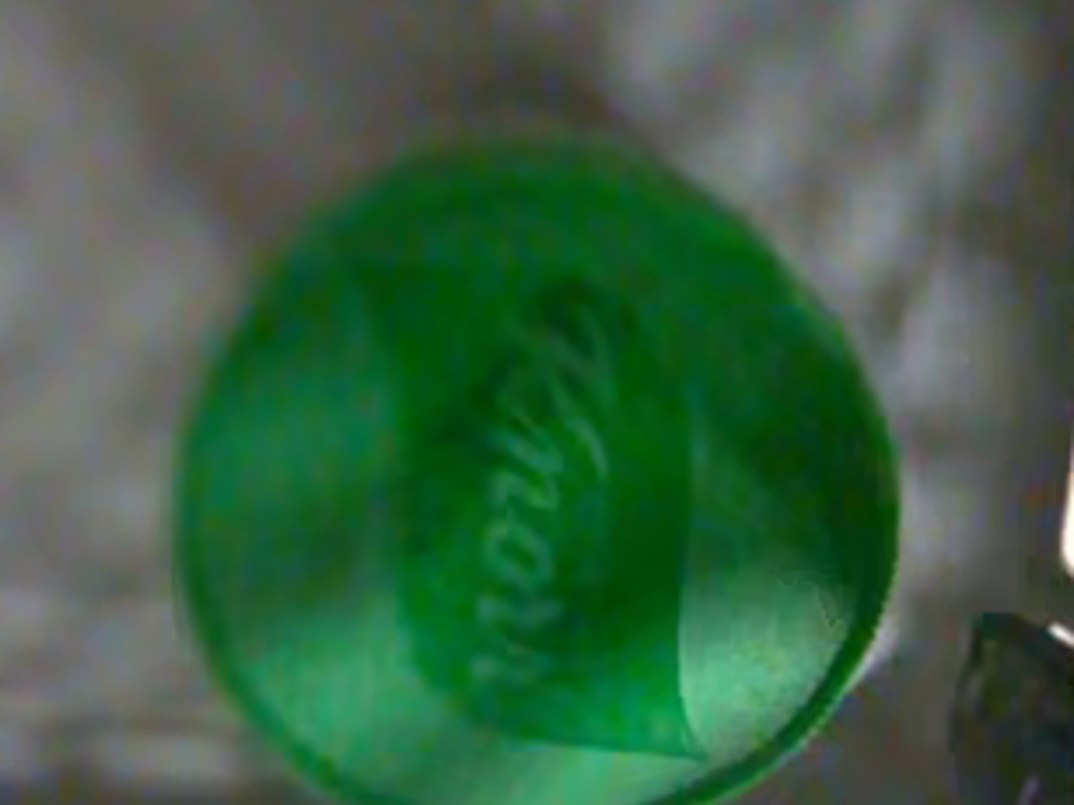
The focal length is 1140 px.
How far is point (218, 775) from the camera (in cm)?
20.5
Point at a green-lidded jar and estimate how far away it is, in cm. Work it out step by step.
Location: (540, 495)
Opposite edges: (285, 261), (782, 758)
Size in pixels = sqrt((782 - 285)^2 + (758 - 261)^2) = 703 px
Physical size ≈ 6.3 cm
Depth = focal length * physical size / size in pixels = 1140 * 6.3 / 703 = 10.2 cm
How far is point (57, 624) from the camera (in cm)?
20.2
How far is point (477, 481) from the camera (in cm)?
10.0
